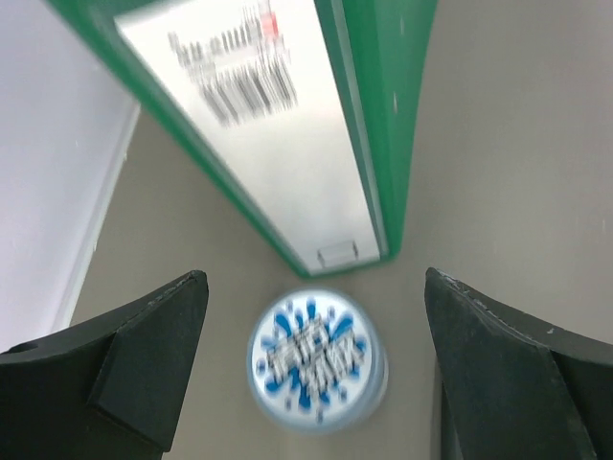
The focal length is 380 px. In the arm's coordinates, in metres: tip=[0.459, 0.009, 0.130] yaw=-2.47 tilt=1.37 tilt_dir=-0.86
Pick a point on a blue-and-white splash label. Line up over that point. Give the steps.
Blue-and-white splash label: pixel (311, 349)
Spot straight below the gripper: (331, 305)
Error right in the picture ≈ -0.010 m
Error up in the picture ≈ -0.020 m
Picture right, in the arm's axes = (cos(yaw), sin(yaw)) = (cos(-2.47), sin(-2.47)) = (-0.783, -0.622)
Picture up, in the arm's axes = (-sin(yaw), cos(yaw)) = (0.622, -0.783)
Move = error right · picture right + error up · picture up = -0.010 · (-0.783, -0.622) + (-0.020) · (0.622, -0.783) = (-0.005, 0.022) m
New position = tip + move = (0.459, 0.009) + (-0.005, 0.022) = (0.454, 0.031) m
Length of the move = √((-0.005)² + 0.022²) = 0.023 m
Lined up before the move (within 0.02 m)? 0.023 ≥ 0.02, so no
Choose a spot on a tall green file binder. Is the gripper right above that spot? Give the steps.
Tall green file binder: pixel (290, 96)
Spot straight below the gripper: (331, 305)
Error right in the picture ≈ 0.008 m (measured in the arm's xy plane; from this camera angle, the point appears left of the landing spot)
Error up in the picture ≈ 0.037 m
Picture right, in the arm's axes = (cos(yaw), sin(yaw)) = (cos(-2.47), sin(-2.47)) = (-0.783, -0.622)
Picture up, in the arm's axes = (-sin(yaw), cos(yaw)) = (0.622, -0.783)
Move = error right · picture right + error up · picture up = 0.008 · (-0.783, -0.622) + 0.037 · (0.622, -0.783) = (0.017, -0.034) m
New position = tip + move = (0.459, 0.009) + (0.017, -0.034) = (0.476, -0.025) m
Length of the move = √(0.017² + (-0.034)²) = 0.038 m
Lined up (within 0.02 m)? 0.038 ≥ 0.02, so no
